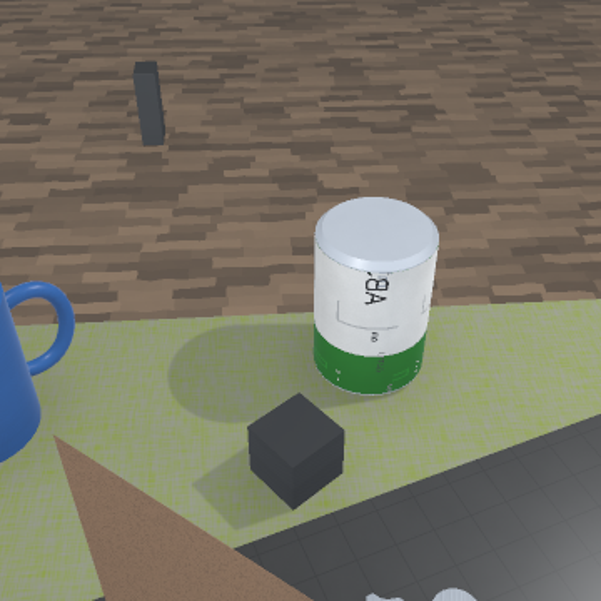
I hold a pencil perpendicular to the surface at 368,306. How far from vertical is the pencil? 90°
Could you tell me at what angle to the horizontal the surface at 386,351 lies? 90°
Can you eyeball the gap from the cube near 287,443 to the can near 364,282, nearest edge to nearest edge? 4.4cm
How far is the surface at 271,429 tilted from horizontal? 0°
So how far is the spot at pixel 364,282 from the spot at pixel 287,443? 10.0cm
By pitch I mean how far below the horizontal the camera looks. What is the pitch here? 41°
